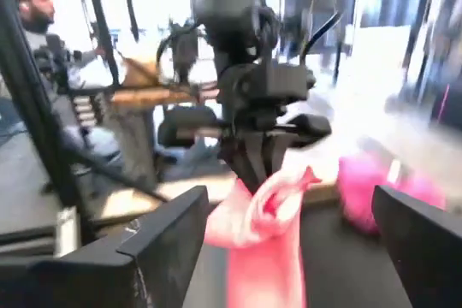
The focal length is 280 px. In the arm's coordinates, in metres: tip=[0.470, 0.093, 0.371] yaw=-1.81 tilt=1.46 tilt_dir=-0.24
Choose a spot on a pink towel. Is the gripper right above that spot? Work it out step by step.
Pink towel: at (258, 224)
Spot straight below the gripper: below the picture
Error right in the picture ≈ -0.024 m
Error up in the picture ≈ 0.112 m
Picture right, in the arm's axes = (cos(yaw), sin(yaw)) = (cos(-1.81), sin(-1.81)) = (-0.237, -0.972)
Picture up, in the arm's axes = (-sin(yaw), cos(yaw)) = (0.972, -0.237)
Move = error right · picture right + error up · picture up = -0.024 · (-0.237, -0.972) + 0.112 · (0.972, -0.237) = (0.115, -0.003) m
Target = tip + move = (0.470, 0.093) + (0.115, -0.003) = (0.585, 0.090) m
Length of the move = √(0.115² + (-0.003)²) = 0.115 m
Lined up (within 0.02 m)? 0.115 ≥ 0.02, so no
